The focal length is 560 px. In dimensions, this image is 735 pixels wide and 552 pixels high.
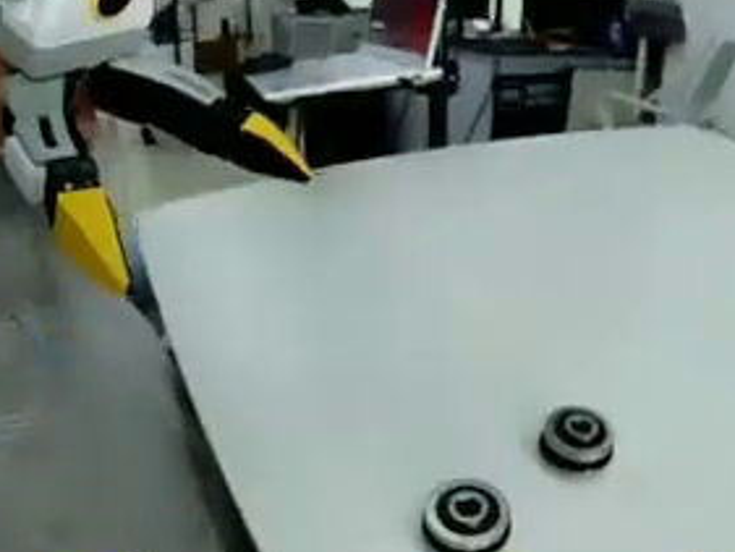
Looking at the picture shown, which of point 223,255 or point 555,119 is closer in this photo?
point 223,255

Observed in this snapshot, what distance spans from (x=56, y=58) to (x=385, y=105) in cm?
234.9

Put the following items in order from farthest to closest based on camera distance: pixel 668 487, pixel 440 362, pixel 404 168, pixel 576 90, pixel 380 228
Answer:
pixel 576 90 → pixel 404 168 → pixel 380 228 → pixel 440 362 → pixel 668 487

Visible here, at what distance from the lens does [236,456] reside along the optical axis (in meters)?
0.300

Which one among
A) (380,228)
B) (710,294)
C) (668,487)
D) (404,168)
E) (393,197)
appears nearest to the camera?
(668,487)

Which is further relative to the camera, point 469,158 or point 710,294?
point 469,158

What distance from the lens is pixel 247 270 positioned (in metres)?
0.490

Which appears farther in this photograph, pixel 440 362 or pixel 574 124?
pixel 574 124

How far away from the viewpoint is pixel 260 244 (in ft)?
1.754

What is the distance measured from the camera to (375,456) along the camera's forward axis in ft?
0.983

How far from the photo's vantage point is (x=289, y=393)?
13.64 inches

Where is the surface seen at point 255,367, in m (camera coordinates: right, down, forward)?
(-0.077, 0.062, 0.369)

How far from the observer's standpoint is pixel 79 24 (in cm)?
21.4

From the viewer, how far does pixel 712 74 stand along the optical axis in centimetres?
164.3

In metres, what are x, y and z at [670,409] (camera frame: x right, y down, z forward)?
(0.199, 0.088, 0.319)

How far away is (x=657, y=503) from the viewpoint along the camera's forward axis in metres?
0.256

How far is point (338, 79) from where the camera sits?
767 millimetres

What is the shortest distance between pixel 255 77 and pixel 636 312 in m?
0.721

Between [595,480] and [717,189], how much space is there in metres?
0.648

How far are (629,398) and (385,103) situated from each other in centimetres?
229.7

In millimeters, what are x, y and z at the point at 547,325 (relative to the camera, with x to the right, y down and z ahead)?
(138, 38, 409)

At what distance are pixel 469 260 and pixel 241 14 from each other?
14.638ft

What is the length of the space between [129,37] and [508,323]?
32.4 centimetres
